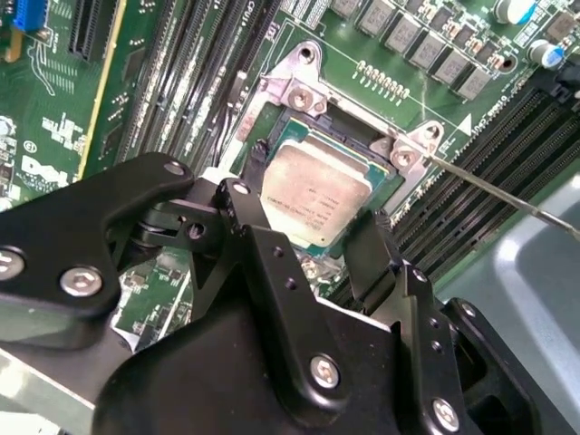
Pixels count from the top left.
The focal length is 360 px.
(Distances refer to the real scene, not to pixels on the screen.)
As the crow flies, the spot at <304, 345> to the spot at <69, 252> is 46 millimeters.
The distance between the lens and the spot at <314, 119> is 135 millimeters.
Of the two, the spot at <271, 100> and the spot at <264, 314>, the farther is the spot at <271, 100>.
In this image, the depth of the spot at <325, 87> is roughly 128 millimeters.
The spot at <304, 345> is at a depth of 65 millimeters.
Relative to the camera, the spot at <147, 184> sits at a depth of 92 millimeters.
